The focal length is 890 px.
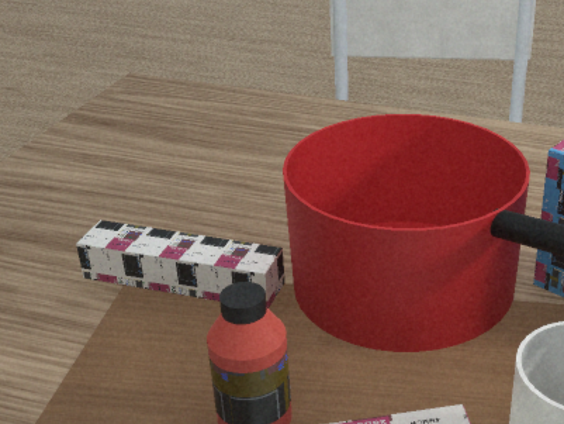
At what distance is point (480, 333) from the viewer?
0.70m

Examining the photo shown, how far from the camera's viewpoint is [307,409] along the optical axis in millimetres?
644

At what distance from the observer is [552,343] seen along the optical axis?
57.0 centimetres

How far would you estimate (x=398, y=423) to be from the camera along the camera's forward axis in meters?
0.61

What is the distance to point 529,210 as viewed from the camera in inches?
34.05

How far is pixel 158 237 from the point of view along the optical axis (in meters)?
0.79

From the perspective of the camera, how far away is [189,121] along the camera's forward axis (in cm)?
108.3

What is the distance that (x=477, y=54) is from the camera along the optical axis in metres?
1.83

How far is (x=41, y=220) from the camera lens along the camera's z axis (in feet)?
2.96
